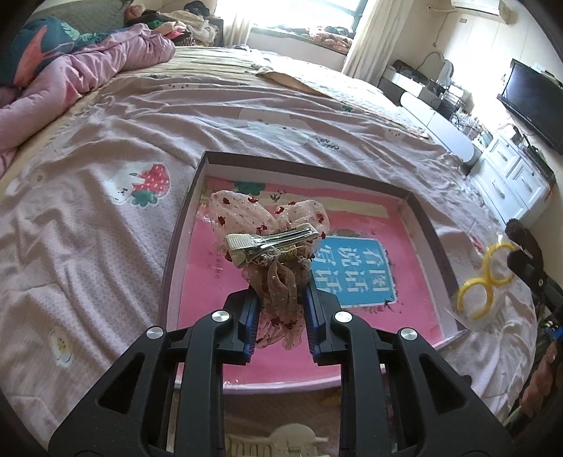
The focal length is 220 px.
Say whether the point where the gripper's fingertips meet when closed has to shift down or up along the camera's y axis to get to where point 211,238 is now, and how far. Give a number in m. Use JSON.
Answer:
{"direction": "up", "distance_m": 0.021}

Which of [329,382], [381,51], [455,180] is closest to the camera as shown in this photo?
[329,382]

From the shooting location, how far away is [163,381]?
0.05 m

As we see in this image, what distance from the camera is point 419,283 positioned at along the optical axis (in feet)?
0.75

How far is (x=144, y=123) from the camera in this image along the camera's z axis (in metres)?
0.29

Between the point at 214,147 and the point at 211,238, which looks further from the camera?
the point at 214,147

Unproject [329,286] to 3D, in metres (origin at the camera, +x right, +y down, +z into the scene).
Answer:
(0.046, 0.058, 0.194)

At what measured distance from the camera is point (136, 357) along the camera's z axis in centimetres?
5.0

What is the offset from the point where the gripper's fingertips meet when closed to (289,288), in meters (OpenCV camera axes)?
(0.004, -0.005, -0.034)

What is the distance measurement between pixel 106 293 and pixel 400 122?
99.5cm

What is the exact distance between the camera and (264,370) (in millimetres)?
136

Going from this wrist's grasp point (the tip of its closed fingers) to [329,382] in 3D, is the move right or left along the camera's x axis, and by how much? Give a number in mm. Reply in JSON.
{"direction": "right", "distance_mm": 32}

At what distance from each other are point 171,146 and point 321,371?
31.4 centimetres

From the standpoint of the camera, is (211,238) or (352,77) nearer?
(211,238)

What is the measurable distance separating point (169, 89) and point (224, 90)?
140 mm

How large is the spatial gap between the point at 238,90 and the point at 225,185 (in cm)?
33.3

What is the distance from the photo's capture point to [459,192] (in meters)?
0.46

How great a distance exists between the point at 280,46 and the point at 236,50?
125.1cm

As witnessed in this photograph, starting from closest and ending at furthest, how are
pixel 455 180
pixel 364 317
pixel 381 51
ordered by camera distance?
pixel 364 317
pixel 455 180
pixel 381 51

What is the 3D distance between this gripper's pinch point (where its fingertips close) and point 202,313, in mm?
74

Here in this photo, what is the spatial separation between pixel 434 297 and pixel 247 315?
25.8 centimetres

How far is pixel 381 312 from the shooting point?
190mm

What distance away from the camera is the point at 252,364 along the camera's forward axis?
0.14 meters

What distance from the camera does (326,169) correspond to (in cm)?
26.2

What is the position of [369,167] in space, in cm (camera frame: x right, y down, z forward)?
(16.4, -10.5, 36.9)

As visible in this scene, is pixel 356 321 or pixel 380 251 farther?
pixel 380 251

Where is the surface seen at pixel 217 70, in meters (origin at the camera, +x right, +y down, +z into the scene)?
(-0.238, -0.580, 0.642)
